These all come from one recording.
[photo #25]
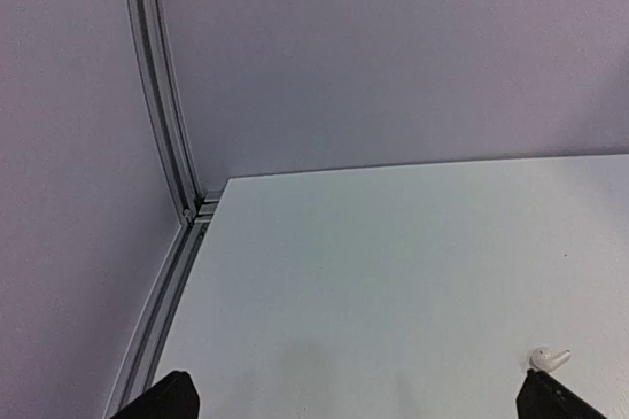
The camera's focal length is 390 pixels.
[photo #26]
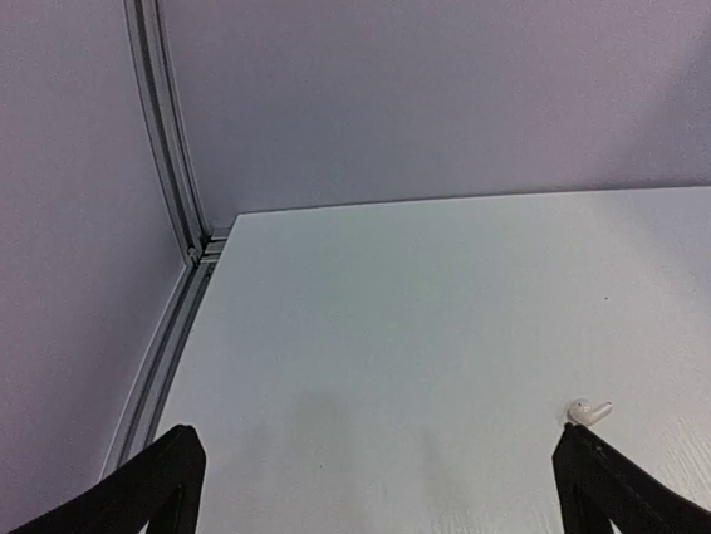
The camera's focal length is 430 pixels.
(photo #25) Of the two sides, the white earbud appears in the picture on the right.
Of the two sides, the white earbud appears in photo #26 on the right.
